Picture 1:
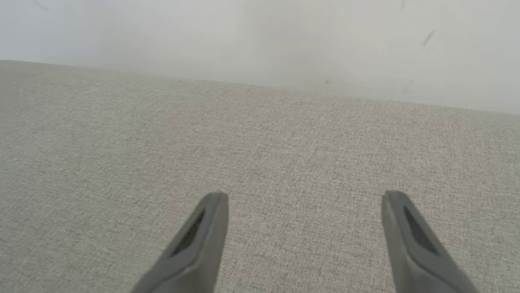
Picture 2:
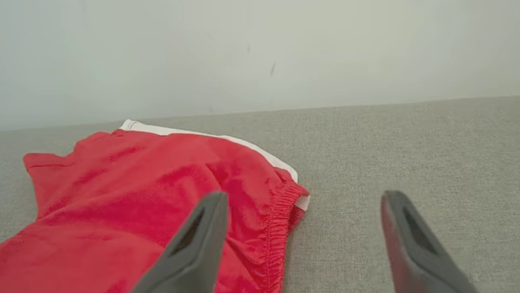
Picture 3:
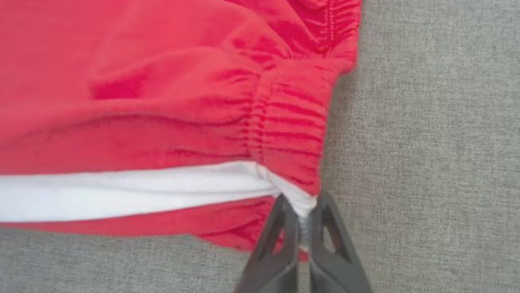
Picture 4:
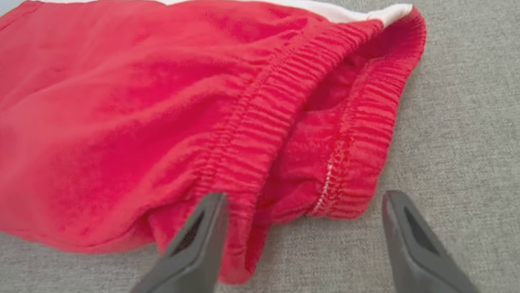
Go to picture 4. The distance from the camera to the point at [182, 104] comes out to 12.9 cm.
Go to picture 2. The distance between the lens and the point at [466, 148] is 34.8 cm.
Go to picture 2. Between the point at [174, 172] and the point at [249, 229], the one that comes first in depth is the point at [249, 229].
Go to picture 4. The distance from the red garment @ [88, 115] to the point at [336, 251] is 10.0 cm.
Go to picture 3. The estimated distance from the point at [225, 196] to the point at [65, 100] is 8.4 cm.
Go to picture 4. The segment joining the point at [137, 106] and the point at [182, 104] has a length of 2.5 cm.
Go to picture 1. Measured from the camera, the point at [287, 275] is 18.6 cm away.
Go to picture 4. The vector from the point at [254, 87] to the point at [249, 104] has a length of 0.7 cm.
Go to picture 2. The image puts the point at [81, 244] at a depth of 30.3 cm.
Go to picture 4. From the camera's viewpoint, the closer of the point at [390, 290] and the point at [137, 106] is the point at [390, 290].
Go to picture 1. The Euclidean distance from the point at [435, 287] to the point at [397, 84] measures 42.9 cm.
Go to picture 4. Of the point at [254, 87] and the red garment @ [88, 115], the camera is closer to the point at [254, 87].
